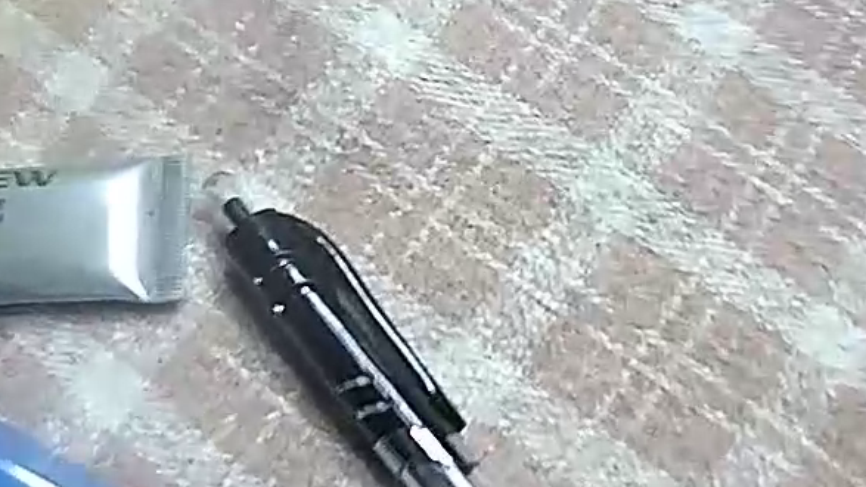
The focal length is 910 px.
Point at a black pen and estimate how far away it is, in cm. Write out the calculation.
Location: (304, 292)
Endpoints: (366, 450), (443, 393)
Size in pixels = √((443 − 366)² + (450 − 393)²) = 96 px
Physical size ≈ 1.5 cm
Depth = focal length × physical size ÷ size in pixels = 910 × 1.5 ÷ 96 = 14.2 cm
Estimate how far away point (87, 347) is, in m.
0.150
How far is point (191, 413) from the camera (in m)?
0.146
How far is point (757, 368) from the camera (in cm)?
14.5
